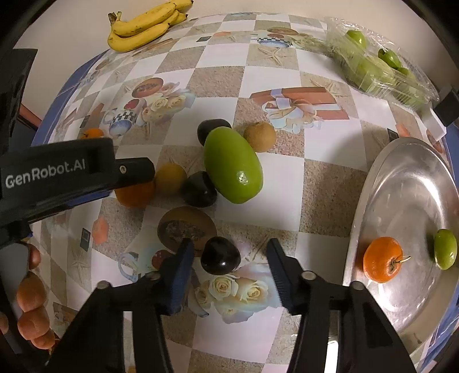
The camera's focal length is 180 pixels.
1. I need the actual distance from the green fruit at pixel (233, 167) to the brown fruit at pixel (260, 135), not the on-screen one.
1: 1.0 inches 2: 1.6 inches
2
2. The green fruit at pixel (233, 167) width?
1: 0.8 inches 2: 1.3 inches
2
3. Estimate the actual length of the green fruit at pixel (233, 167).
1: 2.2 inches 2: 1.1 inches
1
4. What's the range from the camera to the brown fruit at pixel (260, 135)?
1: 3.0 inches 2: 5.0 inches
2
